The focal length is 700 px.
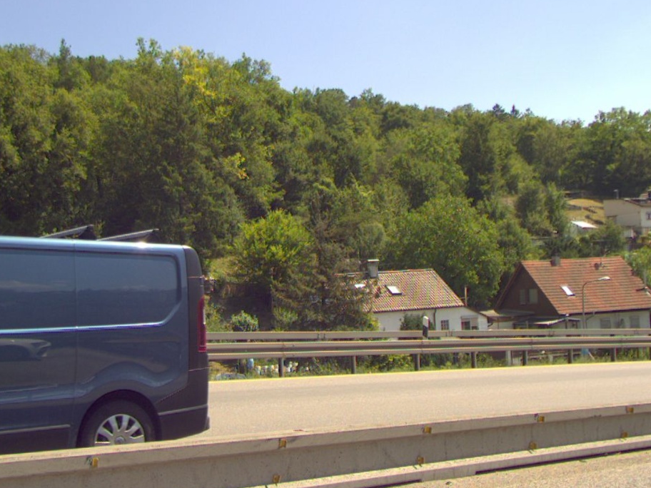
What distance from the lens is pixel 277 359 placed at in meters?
6.49

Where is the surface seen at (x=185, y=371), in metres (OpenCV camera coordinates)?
(-1.21, 1.06, 5.93)

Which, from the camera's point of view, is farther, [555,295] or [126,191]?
[126,191]

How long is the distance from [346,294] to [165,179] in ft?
82.7

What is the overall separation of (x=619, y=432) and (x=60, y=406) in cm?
594

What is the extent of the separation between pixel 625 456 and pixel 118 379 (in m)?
5.28

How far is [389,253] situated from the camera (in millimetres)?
71440

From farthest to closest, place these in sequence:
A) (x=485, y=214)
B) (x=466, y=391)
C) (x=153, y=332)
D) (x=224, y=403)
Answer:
(x=485, y=214)
(x=466, y=391)
(x=224, y=403)
(x=153, y=332)

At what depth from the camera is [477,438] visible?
669 centimetres

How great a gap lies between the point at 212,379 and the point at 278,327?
0.87 metres

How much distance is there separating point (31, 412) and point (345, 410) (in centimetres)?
530

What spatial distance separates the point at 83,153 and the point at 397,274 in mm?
36194

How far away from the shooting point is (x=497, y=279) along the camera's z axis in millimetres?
72757

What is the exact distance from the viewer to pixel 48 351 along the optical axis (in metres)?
5.11

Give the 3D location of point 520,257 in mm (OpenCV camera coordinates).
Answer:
(16853, 1301, 65883)

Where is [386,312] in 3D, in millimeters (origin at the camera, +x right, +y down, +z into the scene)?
(4553, 5183, 55785)

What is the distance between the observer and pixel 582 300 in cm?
6331

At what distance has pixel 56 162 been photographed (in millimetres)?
75878

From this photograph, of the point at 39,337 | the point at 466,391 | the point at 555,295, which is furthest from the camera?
the point at 555,295

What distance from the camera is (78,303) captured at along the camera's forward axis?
17.6 ft

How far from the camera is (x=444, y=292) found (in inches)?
2324

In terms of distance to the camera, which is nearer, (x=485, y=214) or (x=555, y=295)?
(x=555, y=295)

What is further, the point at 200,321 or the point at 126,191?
the point at 126,191
